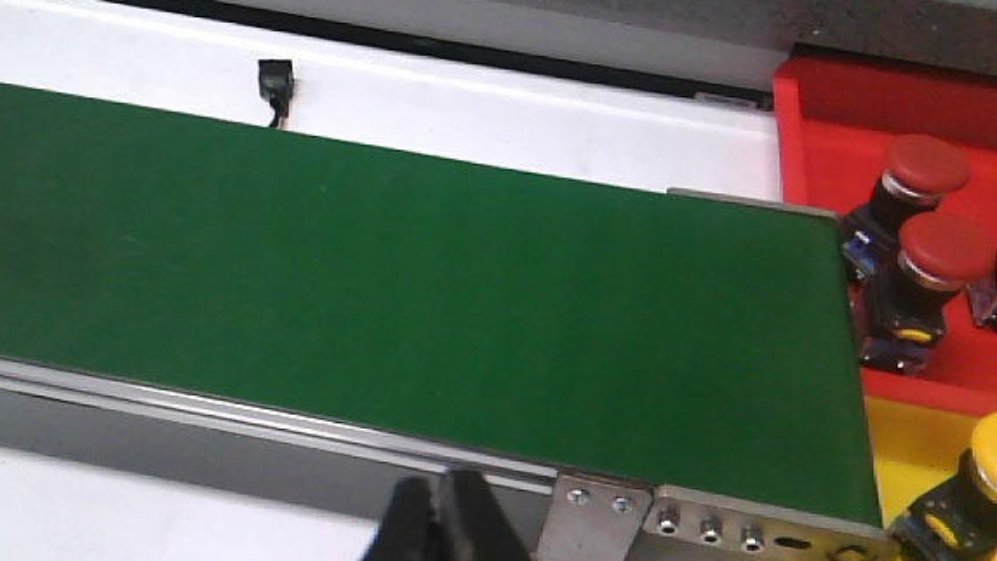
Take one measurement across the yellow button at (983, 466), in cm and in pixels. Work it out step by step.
Actual span ≈ 2.7 cm
Endpoints: (983, 419), (983, 493)
Apparent span = 493 - 419 = 74 px
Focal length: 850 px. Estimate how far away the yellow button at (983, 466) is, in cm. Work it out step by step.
Depth = focal length · actual span / apparent span = 850 · 2.7 / 74 = 31.0 cm
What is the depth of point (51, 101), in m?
0.41
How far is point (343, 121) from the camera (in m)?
0.52
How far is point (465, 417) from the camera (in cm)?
30.7
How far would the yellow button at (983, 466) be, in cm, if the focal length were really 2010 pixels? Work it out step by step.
Depth = focal length · actual span / apparent span = 2010 · 2.7 / 74 = 73.3 cm
